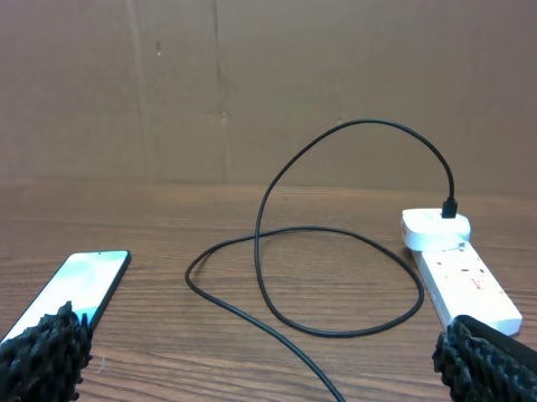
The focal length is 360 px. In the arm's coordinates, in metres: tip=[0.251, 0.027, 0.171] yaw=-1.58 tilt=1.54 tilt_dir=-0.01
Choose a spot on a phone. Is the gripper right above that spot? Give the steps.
Phone: at (83, 283)
Where the gripper would land: below the picture
Error right in the picture ≈ -0.211 m
Error up in the picture ≈ 0.241 m
Picture right, in the arm's axes = (cos(yaw), sin(yaw)) = (cos(-1.58), sin(-1.58)) = (-0.009, -1.000)
Picture up, in the arm's axes = (-sin(yaw), cos(yaw)) = (1.000, -0.009)
Move = error right × picture right + error up × picture up = -0.211 × (-0.009, -1.000) + 0.241 × (1.000, -0.009) = (0.243, 0.209) m
New position = tip + move = (0.251, 0.027) + (0.243, 0.209) = (0.494, 0.236) m
Distance to move = √(0.243² + 0.209²) = 0.321 m
Lined up (within 0.02 m)? 0.321 ≥ 0.02, so no
